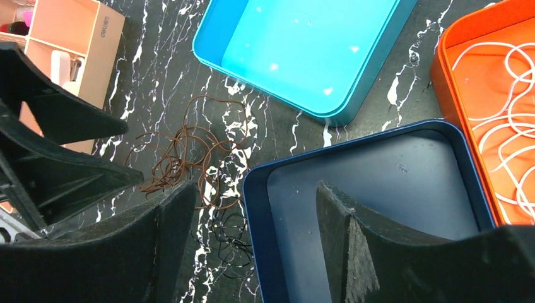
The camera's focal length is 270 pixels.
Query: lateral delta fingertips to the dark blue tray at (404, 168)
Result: right: 0.135m
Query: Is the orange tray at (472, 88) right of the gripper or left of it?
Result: right
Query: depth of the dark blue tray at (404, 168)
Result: 0.252m
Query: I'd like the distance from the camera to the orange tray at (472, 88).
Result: 0.233m
